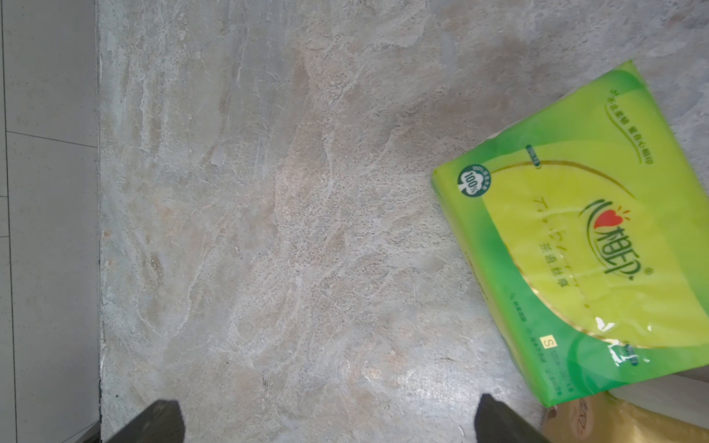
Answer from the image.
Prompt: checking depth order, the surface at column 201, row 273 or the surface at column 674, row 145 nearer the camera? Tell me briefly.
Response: The surface at column 674, row 145 is the nearer one.

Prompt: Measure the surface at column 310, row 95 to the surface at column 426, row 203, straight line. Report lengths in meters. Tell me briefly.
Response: About 0.120 metres apart.

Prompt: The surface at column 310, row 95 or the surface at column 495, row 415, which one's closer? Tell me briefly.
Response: The nearer one is the surface at column 495, row 415.

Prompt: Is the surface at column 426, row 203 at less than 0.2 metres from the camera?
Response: no

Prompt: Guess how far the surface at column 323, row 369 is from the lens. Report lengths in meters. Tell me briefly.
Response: 0.262 metres.

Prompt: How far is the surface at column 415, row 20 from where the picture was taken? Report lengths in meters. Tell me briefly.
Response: The camera is 0.234 metres from the surface at column 415, row 20.

